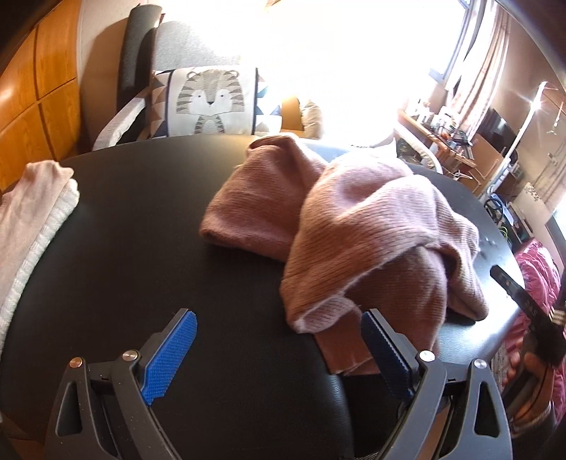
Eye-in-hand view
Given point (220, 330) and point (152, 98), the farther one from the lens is point (152, 98).
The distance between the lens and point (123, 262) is 171 mm.
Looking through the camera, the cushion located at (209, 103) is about 572 mm away.
